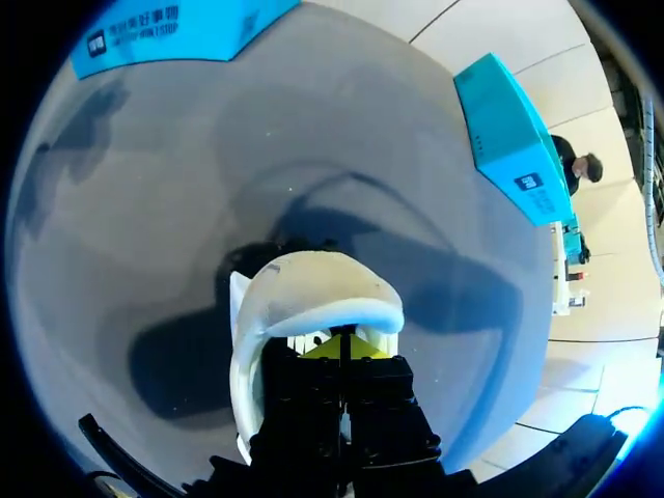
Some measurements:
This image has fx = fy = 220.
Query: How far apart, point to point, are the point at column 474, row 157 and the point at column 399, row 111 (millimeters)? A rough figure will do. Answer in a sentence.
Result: As the crow flies, the point at column 474, row 157 to the point at column 399, row 111 is 174 millimetres.
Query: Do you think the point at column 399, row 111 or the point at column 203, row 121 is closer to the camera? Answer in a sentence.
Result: For the point at column 399, row 111 versus the point at column 203, row 121, closer to the camera is the point at column 203, row 121.
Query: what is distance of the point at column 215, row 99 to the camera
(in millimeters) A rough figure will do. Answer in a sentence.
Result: The point at column 215, row 99 is at a depth of 148 millimetres.
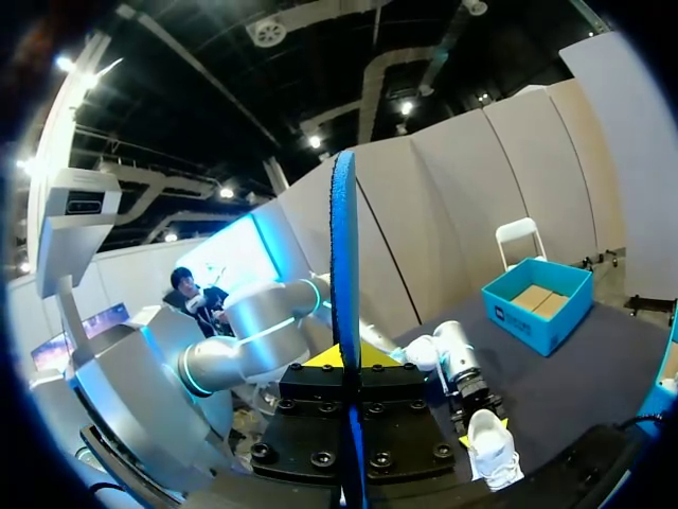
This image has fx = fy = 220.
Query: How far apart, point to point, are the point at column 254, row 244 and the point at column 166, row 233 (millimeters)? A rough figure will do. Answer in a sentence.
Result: As the crow flies, the point at column 254, row 244 to the point at column 166, row 233 is 4405 millimetres.
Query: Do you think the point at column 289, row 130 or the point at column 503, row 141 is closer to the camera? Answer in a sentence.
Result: For the point at column 289, row 130 versus the point at column 503, row 141, closer to the camera is the point at column 503, row 141.
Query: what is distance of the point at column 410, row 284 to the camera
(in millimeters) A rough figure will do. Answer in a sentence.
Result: The point at column 410, row 284 is at a depth of 1791 millimetres.
